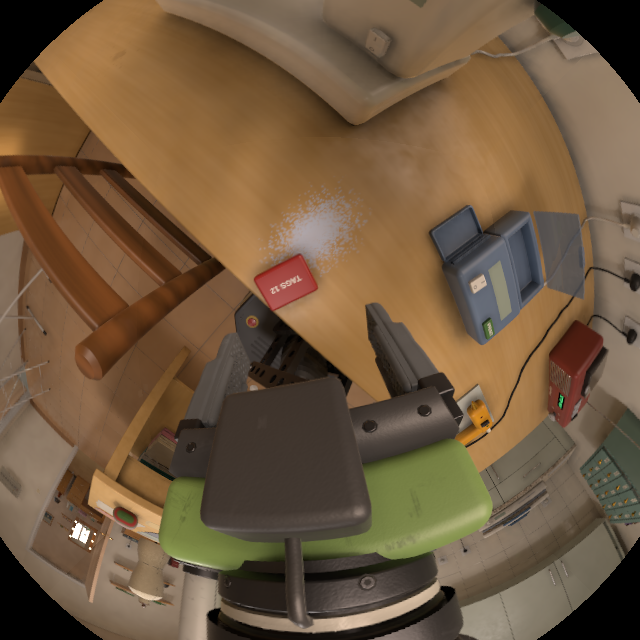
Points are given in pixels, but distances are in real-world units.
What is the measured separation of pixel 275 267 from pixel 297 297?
41 millimetres

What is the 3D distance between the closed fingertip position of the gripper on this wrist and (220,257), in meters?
0.156

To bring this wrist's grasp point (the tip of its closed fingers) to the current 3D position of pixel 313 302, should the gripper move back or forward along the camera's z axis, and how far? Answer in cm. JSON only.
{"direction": "forward", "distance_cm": 11.6}

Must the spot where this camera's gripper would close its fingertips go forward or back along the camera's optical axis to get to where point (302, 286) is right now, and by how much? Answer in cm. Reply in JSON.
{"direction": "forward", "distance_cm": 9.1}

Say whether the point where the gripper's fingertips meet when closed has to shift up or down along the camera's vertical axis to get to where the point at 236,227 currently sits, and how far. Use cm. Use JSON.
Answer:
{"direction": "up", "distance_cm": 11.2}

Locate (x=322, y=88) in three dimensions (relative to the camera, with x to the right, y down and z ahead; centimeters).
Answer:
(0.2, -22.2, 14.4)

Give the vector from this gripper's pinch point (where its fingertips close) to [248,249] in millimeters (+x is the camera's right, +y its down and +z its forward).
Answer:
(-68, -89, 84)

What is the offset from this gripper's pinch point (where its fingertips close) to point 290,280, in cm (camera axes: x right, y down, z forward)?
(-2.1, -5.3, 8.7)

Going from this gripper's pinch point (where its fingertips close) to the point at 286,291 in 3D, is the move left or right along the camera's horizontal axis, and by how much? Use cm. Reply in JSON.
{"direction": "left", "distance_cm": 2.5}

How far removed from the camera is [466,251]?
23.6cm

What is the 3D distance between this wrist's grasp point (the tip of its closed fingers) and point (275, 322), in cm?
70.4

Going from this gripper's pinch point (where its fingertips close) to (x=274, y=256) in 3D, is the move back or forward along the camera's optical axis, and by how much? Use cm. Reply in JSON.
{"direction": "forward", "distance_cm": 9.0}

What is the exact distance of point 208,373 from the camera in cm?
11.5

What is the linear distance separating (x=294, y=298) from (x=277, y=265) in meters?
0.041

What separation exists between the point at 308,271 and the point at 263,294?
5.5cm

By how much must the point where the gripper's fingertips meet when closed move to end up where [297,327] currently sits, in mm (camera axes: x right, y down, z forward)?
(-17, -1, 129)

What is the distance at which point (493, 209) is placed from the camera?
0.232m

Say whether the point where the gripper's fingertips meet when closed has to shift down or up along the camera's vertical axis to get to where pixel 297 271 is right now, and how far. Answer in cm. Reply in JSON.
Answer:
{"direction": "up", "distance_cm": 6.2}

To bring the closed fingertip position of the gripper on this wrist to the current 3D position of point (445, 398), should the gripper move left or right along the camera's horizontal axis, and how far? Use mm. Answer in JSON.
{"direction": "right", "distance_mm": 58}

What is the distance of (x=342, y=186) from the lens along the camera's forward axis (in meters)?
0.220
